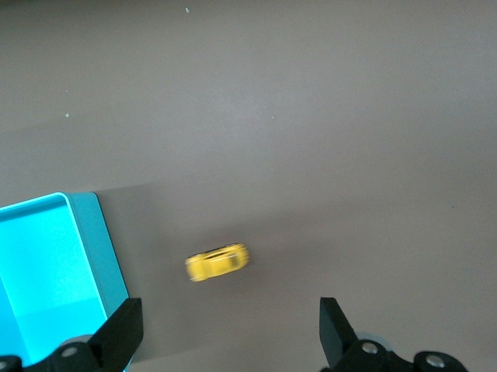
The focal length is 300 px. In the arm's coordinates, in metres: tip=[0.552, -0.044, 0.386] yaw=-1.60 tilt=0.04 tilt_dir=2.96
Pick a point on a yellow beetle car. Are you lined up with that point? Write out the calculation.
Yellow beetle car: at (223, 260)
Where the gripper would land: (246, 195)
Error right in the picture ≈ -0.041 m
Error up in the picture ≈ -0.103 m
Picture right, in the arm's axes = (cos(yaw), sin(yaw)) = (cos(-1.60), sin(-1.60)) = (-0.029, -1.000)
Picture up, in the arm's axes = (-sin(yaw), cos(yaw)) = (1.000, -0.029)
Move = error right × picture right + error up × picture up = -0.041 × (-0.029, -1.000) + (-0.103) × (1.000, -0.029) = (-0.102, 0.044) m
New position = tip + move = (0.552, -0.044) + (-0.102, 0.044) = (0.450, 0.000) m
Distance to move = √((-0.102)² + 0.044²) = 0.111 m
Lined up (within 0.02 m)? 0.111 ≥ 0.02, so no
